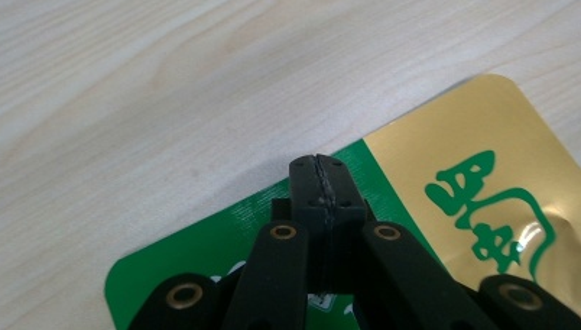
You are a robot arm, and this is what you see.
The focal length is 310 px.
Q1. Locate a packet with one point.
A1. (480, 141)

